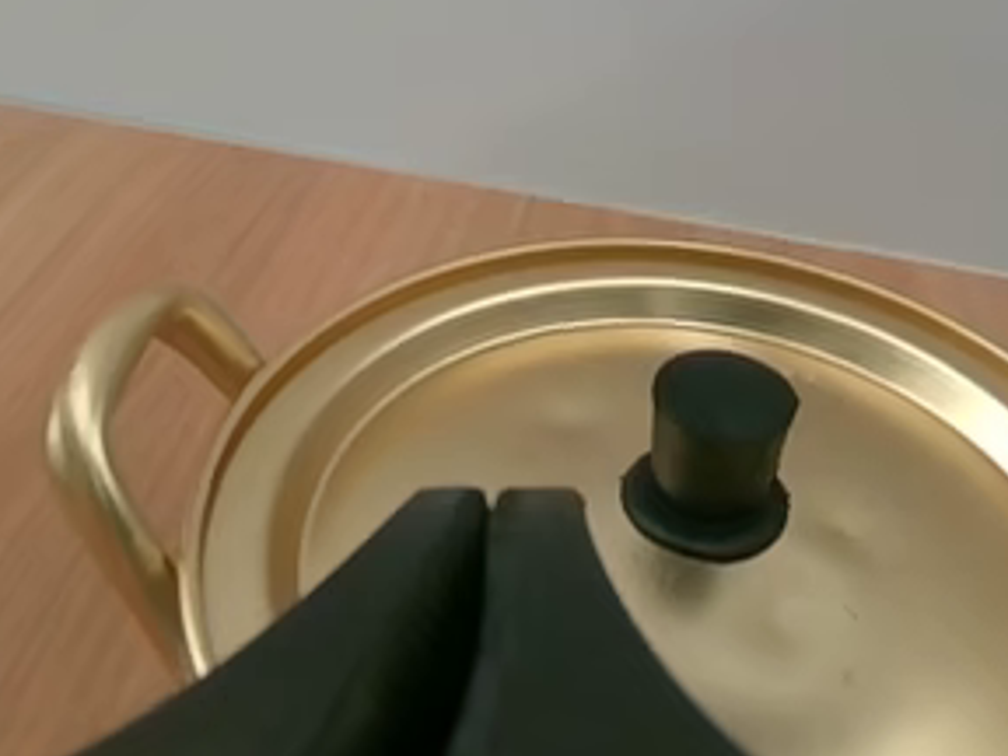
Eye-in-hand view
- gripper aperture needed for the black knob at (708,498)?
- 2.1 centimetres
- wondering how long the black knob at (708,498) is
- 3.3 centimetres
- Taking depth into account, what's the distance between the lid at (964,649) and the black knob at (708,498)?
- 4.7 centimetres
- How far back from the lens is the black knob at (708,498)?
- 21.6 centimetres
